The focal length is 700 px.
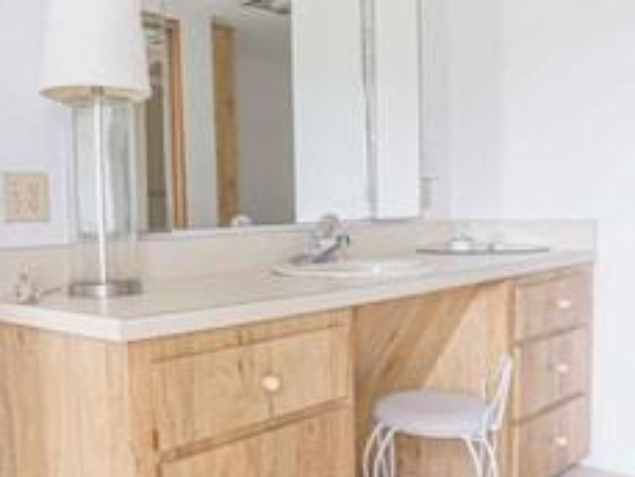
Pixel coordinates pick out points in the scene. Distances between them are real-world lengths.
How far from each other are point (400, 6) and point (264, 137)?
0.91 meters

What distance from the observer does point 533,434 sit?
7.86 feet

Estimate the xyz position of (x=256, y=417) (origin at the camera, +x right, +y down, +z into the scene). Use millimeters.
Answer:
(-133, 354, 1393)

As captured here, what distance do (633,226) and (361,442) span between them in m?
1.22

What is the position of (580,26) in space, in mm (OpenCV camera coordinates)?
(923, -773, 2726)

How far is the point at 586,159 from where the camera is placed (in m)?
2.75

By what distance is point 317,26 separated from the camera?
2.42 meters

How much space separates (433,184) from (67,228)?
1690mm

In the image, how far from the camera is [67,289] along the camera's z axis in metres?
1.57

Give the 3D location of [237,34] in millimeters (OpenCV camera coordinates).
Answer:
(-264, -626, 2138)

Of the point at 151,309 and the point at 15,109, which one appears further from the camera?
the point at 15,109

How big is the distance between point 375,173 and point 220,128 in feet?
2.57

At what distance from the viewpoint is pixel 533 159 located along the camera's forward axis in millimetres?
2871

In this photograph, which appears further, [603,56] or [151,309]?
[603,56]

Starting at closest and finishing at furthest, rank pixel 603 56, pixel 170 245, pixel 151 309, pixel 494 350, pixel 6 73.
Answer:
pixel 151 309, pixel 6 73, pixel 170 245, pixel 494 350, pixel 603 56

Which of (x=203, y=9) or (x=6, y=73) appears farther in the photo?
(x=203, y=9)

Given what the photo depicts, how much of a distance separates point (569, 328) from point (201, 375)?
1657 millimetres

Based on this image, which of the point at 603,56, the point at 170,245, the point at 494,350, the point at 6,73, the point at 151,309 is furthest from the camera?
the point at 603,56

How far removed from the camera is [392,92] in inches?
108

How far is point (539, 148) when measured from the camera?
2855 mm

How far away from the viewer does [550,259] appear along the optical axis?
242cm

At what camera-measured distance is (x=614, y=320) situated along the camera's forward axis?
2732 mm

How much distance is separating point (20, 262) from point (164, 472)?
630 mm
